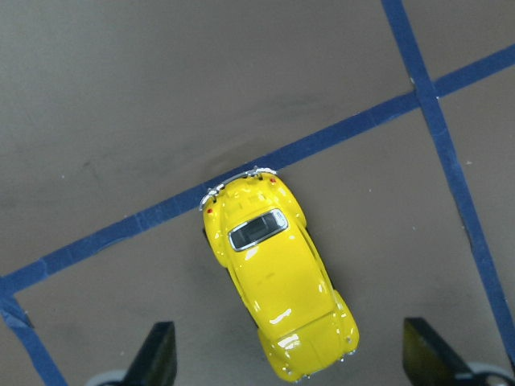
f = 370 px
hand lateral shift for the car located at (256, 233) = 1.3 centimeters to the left
forward reach from the jaw tips to the car = 0.8 centimeters
Gripper-view vertical move to the car = Up
